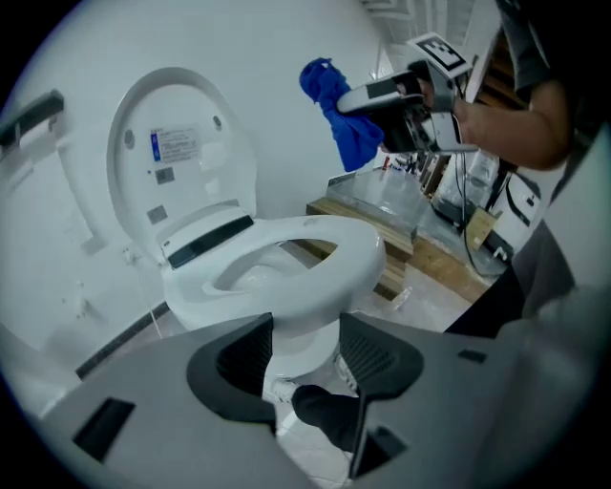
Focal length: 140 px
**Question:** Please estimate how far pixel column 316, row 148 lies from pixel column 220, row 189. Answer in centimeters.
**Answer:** 92.2 centimeters.

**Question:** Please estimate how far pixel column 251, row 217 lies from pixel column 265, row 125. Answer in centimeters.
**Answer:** 52.4 centimeters.

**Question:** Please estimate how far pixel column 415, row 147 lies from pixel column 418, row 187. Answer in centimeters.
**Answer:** 340.9 centimeters.

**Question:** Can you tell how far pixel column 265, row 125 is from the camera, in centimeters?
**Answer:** 61.9 centimeters.

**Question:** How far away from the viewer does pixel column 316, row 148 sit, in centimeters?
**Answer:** 103.5 centimeters.

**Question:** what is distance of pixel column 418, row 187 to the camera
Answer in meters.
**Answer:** 2.487 meters.

